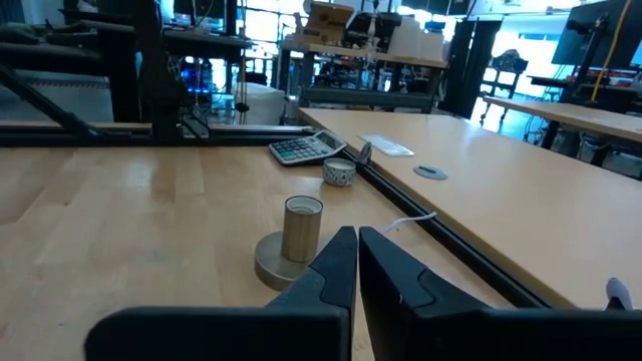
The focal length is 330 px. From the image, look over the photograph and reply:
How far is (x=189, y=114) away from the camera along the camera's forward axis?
0.693 meters

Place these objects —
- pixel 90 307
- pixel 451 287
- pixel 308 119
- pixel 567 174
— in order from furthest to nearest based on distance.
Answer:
pixel 308 119, pixel 567 174, pixel 90 307, pixel 451 287

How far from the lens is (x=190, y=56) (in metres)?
1.033

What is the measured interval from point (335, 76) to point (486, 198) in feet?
7.530

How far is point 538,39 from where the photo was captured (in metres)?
4.424

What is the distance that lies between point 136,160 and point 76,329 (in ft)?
1.296

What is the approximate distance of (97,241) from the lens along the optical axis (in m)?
0.374

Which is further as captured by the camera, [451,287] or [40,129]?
[40,129]

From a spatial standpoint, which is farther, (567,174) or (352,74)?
(352,74)

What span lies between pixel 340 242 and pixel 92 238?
40.3 centimetres

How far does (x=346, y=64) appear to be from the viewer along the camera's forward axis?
8.945 feet

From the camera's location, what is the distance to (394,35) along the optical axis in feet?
8.001

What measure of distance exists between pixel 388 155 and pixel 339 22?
1.751m

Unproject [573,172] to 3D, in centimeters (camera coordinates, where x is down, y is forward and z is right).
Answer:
(-2.2, 86.2, 66.8)

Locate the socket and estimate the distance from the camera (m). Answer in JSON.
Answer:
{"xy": [288, 244], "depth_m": 0.357}

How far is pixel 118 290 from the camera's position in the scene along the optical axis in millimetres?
310

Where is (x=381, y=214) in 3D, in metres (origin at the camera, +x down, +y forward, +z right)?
(0.053, 0.519, 0.092)

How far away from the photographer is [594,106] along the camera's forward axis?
2.083 meters
